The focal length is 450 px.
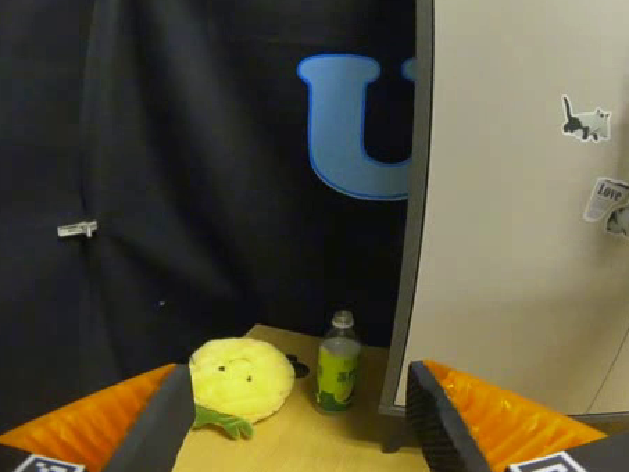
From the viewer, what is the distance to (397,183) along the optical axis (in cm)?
83.8

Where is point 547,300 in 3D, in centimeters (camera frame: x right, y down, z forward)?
(24.6, 8.7, 42.5)

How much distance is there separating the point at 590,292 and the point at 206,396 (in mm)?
607

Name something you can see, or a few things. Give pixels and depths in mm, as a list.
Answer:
- shoe cabinet (524, 115): 372 mm
- yellow plush toy (239, 376): 716 mm
- small bottle (333, 363): 663 mm

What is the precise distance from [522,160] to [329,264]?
1.930ft

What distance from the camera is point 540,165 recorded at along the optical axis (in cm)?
38.3

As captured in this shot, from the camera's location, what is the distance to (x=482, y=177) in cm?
40.4

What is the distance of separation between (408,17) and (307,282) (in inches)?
25.54

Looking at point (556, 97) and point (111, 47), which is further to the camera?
point (111, 47)

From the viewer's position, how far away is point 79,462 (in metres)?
0.087

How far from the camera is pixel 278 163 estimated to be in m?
0.880

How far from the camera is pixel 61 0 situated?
26.61 inches

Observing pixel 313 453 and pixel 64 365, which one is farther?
pixel 64 365

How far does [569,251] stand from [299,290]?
650 millimetres

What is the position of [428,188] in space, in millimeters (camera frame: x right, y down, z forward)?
(112, -51, 425)

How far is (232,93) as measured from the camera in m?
0.840

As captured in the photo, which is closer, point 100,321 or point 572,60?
point 572,60

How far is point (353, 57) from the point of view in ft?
2.521
